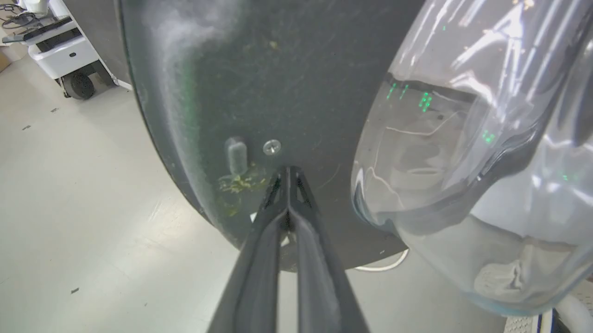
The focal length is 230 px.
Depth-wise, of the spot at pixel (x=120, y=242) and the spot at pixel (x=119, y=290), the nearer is the spot at pixel (x=119, y=290).
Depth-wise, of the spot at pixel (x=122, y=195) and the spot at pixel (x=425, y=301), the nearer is the spot at pixel (x=425, y=301).
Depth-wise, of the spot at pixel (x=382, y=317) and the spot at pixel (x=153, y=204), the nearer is the spot at pixel (x=382, y=317).
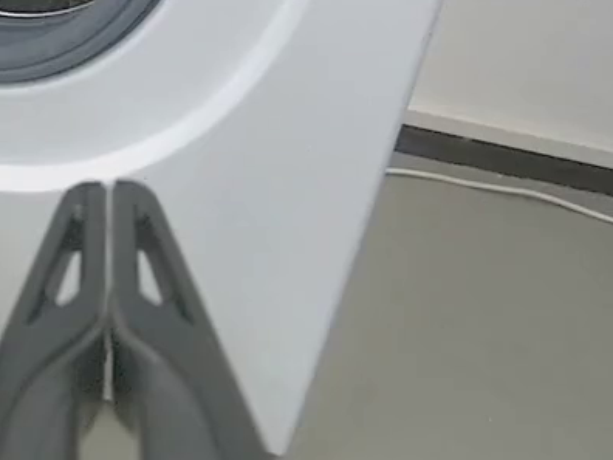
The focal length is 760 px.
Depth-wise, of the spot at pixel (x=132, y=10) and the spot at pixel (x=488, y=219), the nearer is the spot at pixel (x=132, y=10).
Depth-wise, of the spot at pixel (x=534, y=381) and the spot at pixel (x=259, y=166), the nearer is the spot at pixel (x=259, y=166).
